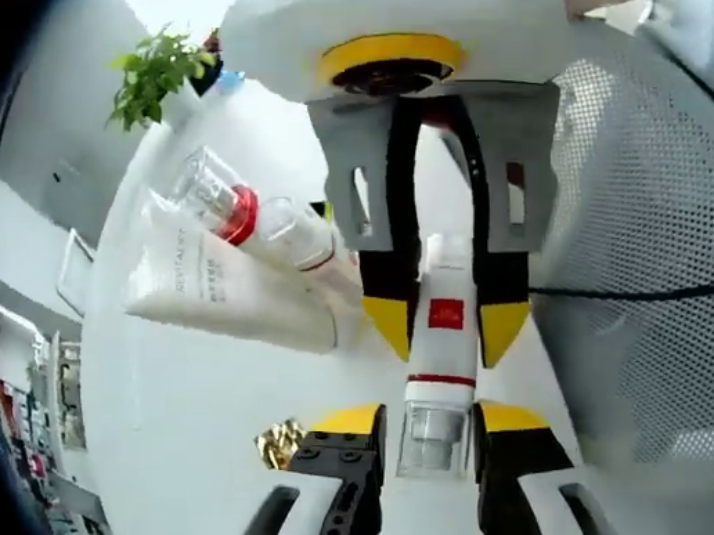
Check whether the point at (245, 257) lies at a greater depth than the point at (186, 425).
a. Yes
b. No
b. No
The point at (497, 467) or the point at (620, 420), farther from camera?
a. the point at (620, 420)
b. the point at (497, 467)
a. the point at (620, 420)
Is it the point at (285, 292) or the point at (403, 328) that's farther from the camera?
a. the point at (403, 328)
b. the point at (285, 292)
b. the point at (285, 292)
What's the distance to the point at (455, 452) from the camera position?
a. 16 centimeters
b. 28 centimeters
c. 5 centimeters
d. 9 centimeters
d. 9 centimeters
